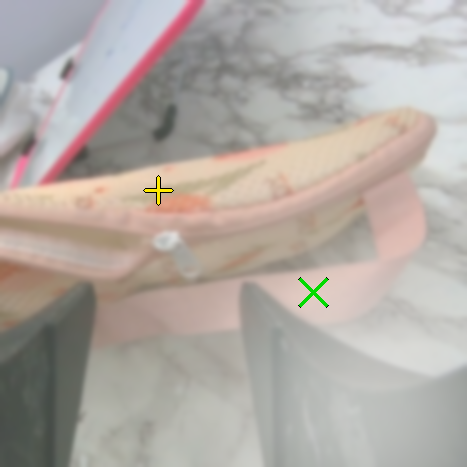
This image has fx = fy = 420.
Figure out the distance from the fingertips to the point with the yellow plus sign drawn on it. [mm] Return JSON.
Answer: {"result_mm": 36}
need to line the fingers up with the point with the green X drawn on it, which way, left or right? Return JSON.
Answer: {"result": "right"}
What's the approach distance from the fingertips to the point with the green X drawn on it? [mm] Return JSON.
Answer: {"result_mm": 8}
